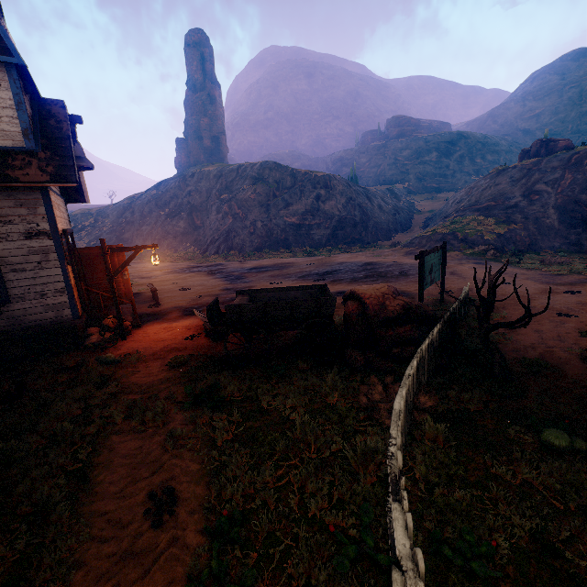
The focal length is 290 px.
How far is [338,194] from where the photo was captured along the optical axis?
3797 centimetres

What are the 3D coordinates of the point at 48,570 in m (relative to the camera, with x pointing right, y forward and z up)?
(-2.61, 3.12, -2.95)

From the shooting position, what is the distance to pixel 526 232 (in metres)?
22.9

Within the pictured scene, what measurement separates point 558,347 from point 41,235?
46.8 ft

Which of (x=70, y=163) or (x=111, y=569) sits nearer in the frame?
(x=111, y=569)

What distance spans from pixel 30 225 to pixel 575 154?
37721 millimetres

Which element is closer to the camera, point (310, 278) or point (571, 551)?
point (571, 551)

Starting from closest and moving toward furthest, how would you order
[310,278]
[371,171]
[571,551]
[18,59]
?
[571,551], [18,59], [310,278], [371,171]

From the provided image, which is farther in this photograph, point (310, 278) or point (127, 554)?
point (310, 278)

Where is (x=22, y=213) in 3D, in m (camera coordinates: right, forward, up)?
(-7.52, 8.14, 2.23)

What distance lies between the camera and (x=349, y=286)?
15.4m

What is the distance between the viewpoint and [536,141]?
31500mm

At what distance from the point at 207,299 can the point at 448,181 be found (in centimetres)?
5765

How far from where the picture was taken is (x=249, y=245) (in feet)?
117

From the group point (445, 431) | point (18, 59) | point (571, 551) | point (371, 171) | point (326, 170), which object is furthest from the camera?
point (326, 170)

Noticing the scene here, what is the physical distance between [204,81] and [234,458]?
76.6m

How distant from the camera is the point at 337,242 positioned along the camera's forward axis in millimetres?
34531

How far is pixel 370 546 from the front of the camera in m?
3.04

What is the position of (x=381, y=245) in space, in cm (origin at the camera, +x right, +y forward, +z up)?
(1028, 3444, 565)

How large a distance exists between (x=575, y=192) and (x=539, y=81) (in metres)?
72.7

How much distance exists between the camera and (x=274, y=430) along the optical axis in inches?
200

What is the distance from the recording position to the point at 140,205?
50.1 m

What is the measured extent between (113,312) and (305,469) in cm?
1008
